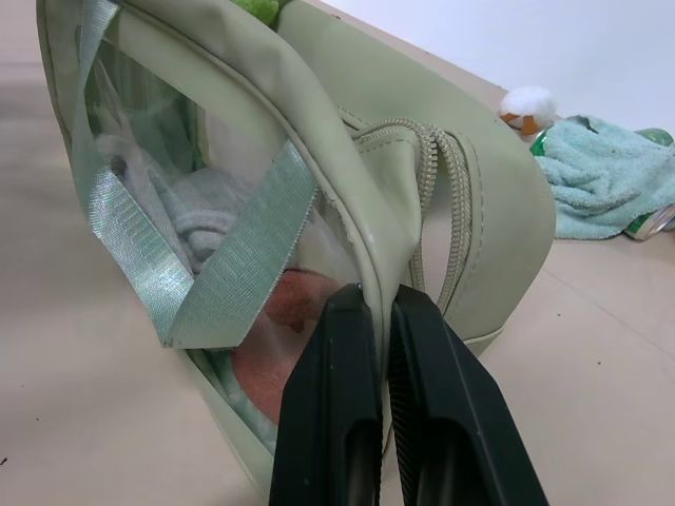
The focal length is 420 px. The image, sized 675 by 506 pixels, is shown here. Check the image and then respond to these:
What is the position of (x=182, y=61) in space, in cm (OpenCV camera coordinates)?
(-4.8, -6.1, 13.3)

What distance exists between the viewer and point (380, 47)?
0.14 m

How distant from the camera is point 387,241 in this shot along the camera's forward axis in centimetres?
8.5

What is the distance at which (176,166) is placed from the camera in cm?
21.8

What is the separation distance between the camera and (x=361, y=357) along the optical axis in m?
0.07

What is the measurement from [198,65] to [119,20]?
0.163ft

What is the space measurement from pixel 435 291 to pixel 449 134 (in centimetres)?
4.2

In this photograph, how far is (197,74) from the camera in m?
0.13

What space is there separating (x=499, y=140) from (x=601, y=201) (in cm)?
31.2

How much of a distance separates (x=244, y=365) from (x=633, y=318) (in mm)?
295

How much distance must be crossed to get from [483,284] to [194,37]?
4.49 inches

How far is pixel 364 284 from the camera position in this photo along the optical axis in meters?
0.08

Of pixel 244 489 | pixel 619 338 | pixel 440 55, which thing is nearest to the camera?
pixel 244 489

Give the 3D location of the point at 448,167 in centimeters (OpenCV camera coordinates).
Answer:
(2.9, -2.1, 10.4)

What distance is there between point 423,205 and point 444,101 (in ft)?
0.13

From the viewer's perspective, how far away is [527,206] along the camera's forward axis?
119 mm

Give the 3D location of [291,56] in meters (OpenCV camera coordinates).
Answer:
(-0.010, -0.051, 0.107)

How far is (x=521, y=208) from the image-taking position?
11.8 cm

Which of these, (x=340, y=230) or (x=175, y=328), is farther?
(x=175, y=328)

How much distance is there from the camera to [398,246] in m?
0.09

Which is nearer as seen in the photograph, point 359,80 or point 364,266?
point 364,266

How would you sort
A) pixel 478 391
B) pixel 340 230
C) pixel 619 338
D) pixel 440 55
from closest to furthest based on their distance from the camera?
1. pixel 478 391
2. pixel 340 230
3. pixel 619 338
4. pixel 440 55

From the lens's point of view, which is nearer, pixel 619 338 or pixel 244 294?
pixel 244 294
